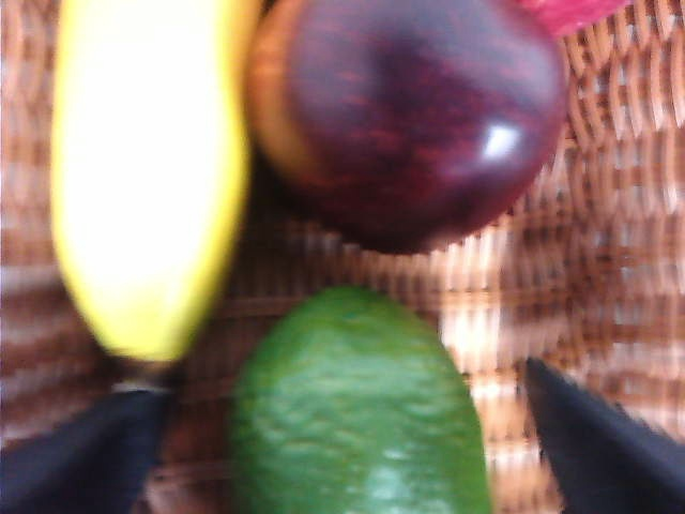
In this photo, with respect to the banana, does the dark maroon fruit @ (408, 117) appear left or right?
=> right
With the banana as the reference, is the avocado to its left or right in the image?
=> right
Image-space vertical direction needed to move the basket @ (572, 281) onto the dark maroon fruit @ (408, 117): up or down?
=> up
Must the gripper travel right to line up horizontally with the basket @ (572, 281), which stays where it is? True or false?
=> true
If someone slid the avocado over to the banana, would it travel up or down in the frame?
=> up
